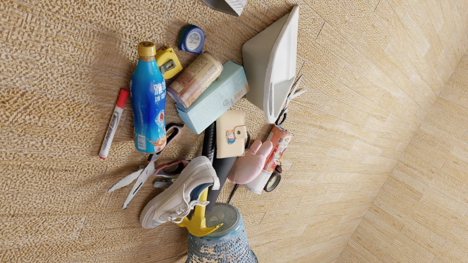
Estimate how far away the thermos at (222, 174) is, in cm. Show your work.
Edge pixels: (250, 135), (205, 213)
Real span across the line of sight ≈ 23.9 cm
Span in the image = sqrt((250 - 205)^2 + (213 - 135)^2) = 90 px
Focal length ≈ 340 px
Distance from the camera = focal length * real span / span in the image = 340 * 23.9 / 90 = 90.3 cm
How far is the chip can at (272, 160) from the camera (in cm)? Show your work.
Edge pixels: (284, 129), (250, 191)
Real span across the line of sight ≈ 21.9 cm
Span in the image = sqrt((284 - 250)^2 + (191 - 129)^2) = 71 px
Distance from the camera = focal length * real span / span in the image = 340 * 21.9 / 71 = 104.9 cm
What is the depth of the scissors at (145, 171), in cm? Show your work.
Edge pixels: (174, 122), (110, 192)
Real span across the line of sight ≈ 20.7 cm
Span in the image = sqrt((174 - 110)^2 + (192 - 122)^2) = 95 px
Distance from the camera = focal length * real span / span in the image = 340 * 20.7 / 95 = 74.1 cm
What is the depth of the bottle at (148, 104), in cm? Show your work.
Edge pixels: (148, 41), (147, 153)
Real span across the line of sight ≈ 21.1 cm
Span in the image = sqrt((148 - 147)^2 + (153 - 41)^2) = 112 px
Distance from the camera = focal length * real span / span in the image = 340 * 21.1 / 112 = 64.1 cm
